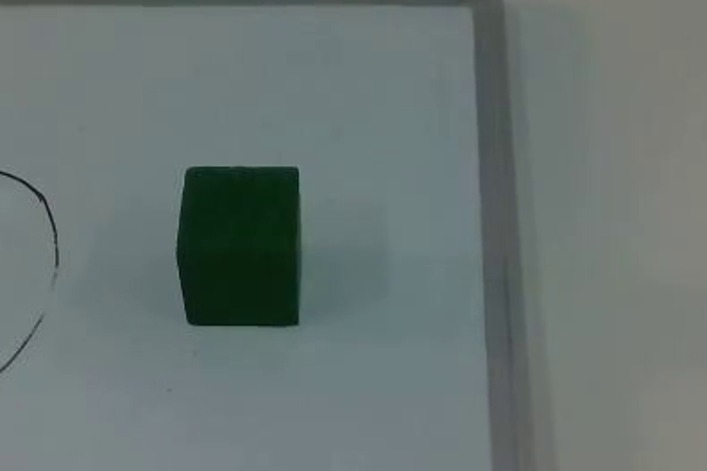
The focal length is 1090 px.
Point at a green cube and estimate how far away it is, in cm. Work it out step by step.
Pixel: (240, 246)
Opposite edges: (239, 167), (239, 325)
Span in the image = 325 - 167 = 158 px
True span ≈ 6.7 cm
Depth = focal length · true span / span in the image = 1090 · 6.7 / 158 = 46.2 cm
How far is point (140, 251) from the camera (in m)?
0.50
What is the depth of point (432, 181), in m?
0.52
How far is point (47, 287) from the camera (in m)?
0.49
